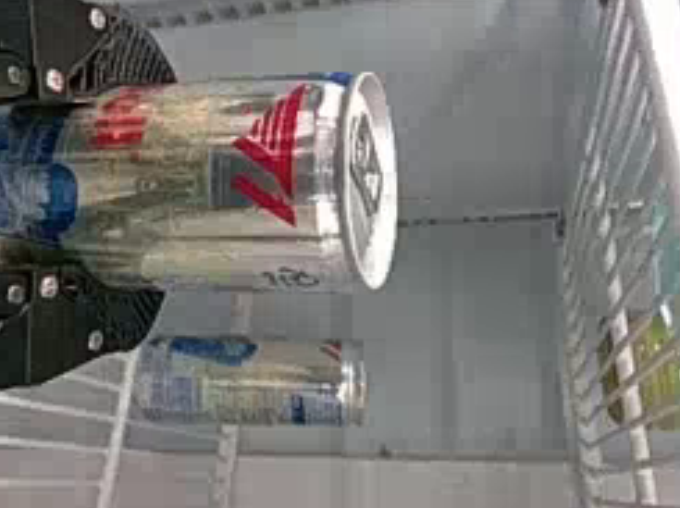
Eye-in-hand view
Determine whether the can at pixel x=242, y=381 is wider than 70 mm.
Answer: no
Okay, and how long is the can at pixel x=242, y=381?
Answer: roughly 135 mm
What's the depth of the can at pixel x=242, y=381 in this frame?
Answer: roughly 350 mm
